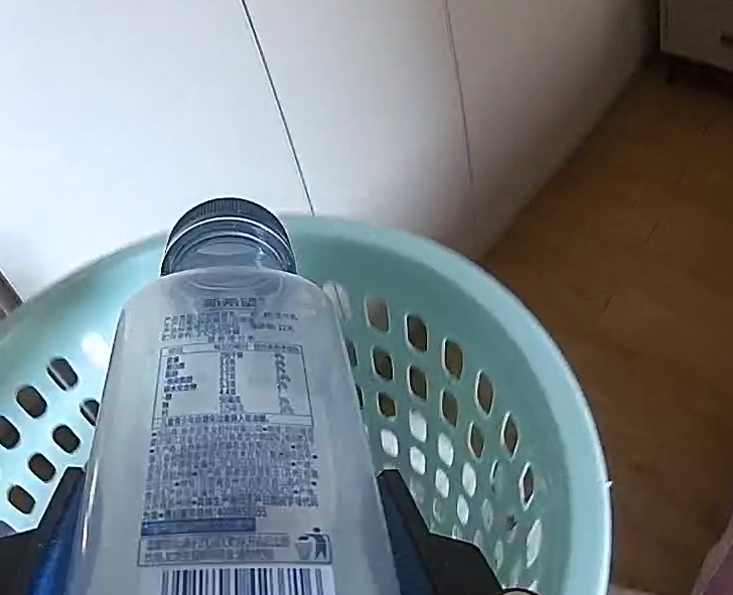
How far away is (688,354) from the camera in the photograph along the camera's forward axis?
100.0 centimetres

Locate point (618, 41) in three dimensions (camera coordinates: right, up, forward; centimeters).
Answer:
(68.6, 65.9, 143.5)

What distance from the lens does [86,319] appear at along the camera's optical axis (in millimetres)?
264

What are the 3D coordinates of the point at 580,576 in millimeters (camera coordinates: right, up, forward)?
(58, -69, 141)

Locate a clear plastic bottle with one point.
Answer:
[235, 537]

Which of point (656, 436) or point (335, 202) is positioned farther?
point (656, 436)

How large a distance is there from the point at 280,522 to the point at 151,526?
0.069ft

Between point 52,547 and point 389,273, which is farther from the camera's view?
point 389,273

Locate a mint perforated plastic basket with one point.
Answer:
(531, 487)

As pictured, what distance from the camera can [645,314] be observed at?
1.08 metres

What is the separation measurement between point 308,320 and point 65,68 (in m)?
0.44

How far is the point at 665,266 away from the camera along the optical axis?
1.15 m

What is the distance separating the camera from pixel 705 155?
4.436ft

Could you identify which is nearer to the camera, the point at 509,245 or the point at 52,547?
the point at 52,547

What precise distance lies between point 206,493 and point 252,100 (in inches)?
23.61

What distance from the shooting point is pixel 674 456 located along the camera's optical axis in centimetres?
87.8

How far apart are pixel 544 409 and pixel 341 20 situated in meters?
0.64

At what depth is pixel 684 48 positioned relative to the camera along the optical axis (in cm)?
150.9

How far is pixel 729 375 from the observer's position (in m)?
0.96
